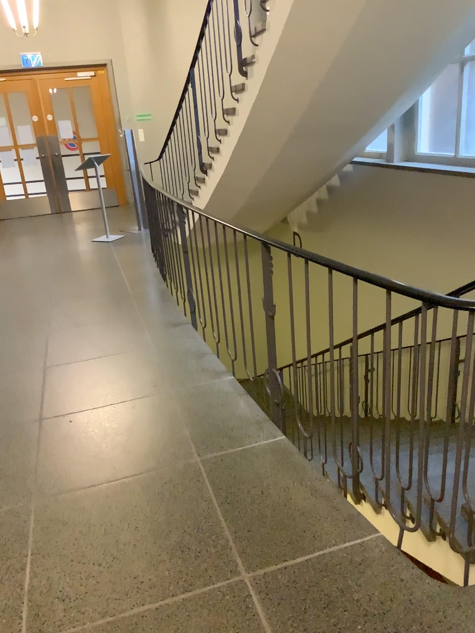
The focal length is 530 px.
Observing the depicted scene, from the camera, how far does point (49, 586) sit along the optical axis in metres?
1.73

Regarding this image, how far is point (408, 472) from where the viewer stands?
2178 millimetres

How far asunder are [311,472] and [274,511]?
27 centimetres

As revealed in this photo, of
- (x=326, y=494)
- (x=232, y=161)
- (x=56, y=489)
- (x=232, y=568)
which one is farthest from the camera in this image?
(x=232, y=161)

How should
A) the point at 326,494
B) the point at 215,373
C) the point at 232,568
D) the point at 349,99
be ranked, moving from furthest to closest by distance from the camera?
the point at 349,99 > the point at 215,373 > the point at 326,494 > the point at 232,568

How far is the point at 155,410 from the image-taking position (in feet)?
9.02

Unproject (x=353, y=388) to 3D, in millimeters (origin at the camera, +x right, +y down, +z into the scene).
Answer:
(546, 366, 2445)

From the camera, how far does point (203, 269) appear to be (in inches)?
128

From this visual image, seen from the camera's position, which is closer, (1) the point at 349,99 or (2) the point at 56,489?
(2) the point at 56,489

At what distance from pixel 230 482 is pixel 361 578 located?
667 millimetres

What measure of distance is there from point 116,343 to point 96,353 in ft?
0.59

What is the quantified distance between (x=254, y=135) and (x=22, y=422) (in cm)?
302

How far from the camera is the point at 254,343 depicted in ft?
8.83

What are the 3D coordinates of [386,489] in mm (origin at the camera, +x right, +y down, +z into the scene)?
(625, 753, 2195)

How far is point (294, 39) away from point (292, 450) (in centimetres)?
255

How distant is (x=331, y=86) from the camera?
3775 mm

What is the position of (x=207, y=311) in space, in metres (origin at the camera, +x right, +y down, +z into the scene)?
(-0.18, 0.01, 3.29)

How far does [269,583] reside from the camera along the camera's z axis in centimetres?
167

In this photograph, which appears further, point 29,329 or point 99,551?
point 29,329

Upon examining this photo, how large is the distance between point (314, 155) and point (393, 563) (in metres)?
3.90

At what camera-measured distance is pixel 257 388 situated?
286 cm

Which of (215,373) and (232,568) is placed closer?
(232,568)

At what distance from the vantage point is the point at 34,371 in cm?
333
